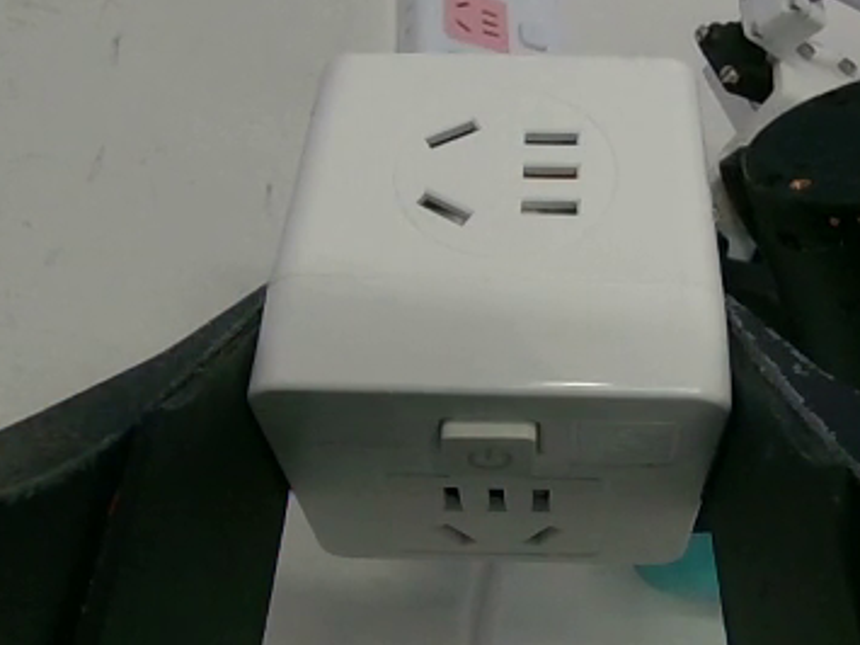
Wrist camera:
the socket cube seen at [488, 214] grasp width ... 57 mm
